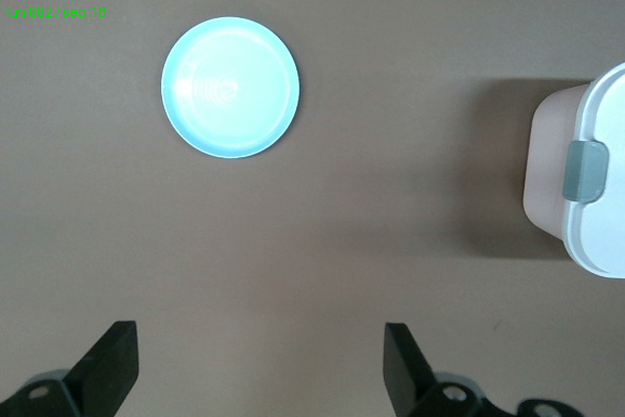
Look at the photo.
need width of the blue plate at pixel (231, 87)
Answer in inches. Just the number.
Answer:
7.3
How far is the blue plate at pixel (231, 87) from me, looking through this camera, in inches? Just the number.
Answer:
22.6
